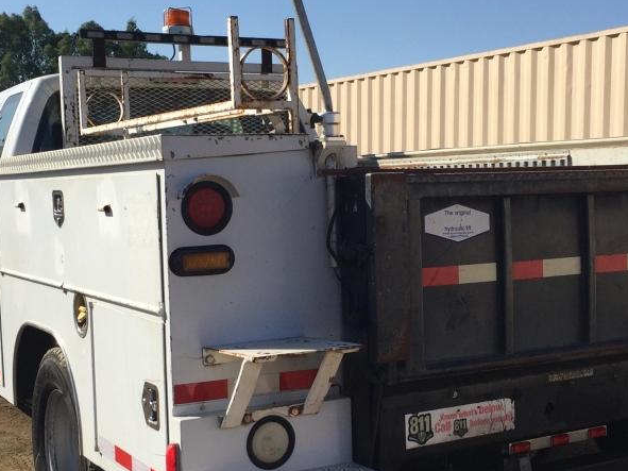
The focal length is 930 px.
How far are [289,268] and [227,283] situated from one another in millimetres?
220

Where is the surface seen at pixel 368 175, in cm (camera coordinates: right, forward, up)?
(17, 290, 19)

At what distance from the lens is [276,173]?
3.02 meters

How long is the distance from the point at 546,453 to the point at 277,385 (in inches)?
51.0

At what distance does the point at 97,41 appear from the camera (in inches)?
174

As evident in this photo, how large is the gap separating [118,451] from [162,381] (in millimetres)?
540

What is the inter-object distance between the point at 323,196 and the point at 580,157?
2028 millimetres

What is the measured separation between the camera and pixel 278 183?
302 cm

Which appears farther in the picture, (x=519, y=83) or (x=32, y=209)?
(x=519, y=83)

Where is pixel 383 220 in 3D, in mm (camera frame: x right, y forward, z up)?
(216, 2895, 46)

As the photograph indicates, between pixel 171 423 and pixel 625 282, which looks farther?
pixel 625 282

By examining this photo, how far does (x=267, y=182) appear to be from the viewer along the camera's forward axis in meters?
3.00

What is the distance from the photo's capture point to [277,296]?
302 centimetres

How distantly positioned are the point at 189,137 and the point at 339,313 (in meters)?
0.78

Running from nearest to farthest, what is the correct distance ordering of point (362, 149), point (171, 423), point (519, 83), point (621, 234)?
point (171, 423) → point (621, 234) → point (519, 83) → point (362, 149)

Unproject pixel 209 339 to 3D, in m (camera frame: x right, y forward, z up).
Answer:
(-0.33, 2.91, -0.33)

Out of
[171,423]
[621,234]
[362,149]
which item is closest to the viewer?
[171,423]

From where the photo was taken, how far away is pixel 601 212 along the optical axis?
337 centimetres

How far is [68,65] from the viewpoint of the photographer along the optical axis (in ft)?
16.2

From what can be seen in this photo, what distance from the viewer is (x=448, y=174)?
10.0ft

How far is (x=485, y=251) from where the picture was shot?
10.3 feet

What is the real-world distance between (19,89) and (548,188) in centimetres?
349
